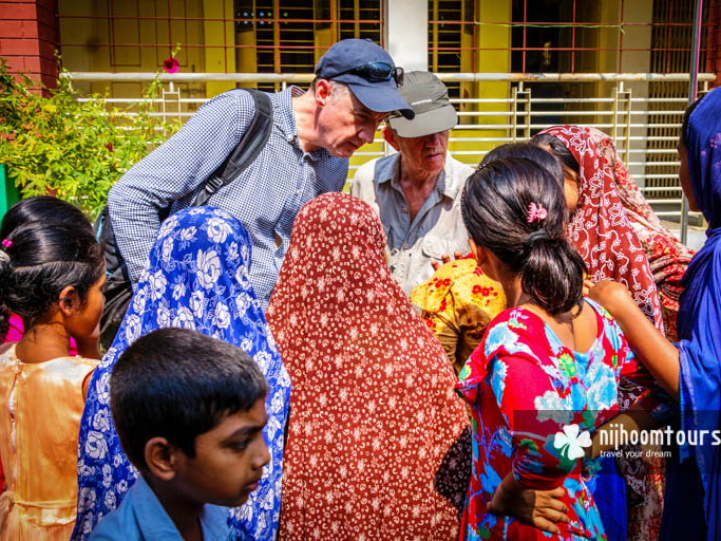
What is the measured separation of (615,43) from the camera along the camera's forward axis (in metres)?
9.95

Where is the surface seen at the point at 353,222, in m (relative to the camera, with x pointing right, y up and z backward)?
(-0.02, 0.14, -1.94)

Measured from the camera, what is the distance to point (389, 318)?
197 centimetres

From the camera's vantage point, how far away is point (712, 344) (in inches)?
66.3

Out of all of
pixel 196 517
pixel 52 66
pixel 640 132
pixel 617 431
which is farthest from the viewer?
pixel 640 132

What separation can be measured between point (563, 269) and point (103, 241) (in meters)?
1.75

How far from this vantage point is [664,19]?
10.1 meters

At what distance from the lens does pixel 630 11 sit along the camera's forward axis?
32.0 feet

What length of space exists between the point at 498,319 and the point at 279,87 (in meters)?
8.59

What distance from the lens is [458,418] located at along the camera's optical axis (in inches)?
79.8

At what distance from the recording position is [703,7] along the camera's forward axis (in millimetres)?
9108

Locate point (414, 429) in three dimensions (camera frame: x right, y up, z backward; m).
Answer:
(0.16, -0.46, -1.98)

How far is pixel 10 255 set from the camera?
80.1 inches

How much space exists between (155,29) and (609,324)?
30.4 ft

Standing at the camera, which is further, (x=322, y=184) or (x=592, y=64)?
(x=592, y=64)

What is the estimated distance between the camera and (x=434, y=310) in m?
2.30

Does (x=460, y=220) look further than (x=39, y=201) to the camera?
Yes

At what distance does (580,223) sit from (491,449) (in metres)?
1.07

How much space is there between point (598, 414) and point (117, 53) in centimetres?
964

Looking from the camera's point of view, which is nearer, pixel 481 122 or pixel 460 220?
pixel 460 220

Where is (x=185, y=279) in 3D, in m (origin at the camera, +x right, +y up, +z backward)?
(-0.47, -0.02, -1.85)

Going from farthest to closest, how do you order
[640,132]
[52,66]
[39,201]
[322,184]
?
[640,132]
[52,66]
[322,184]
[39,201]

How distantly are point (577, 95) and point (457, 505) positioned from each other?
10.5 meters
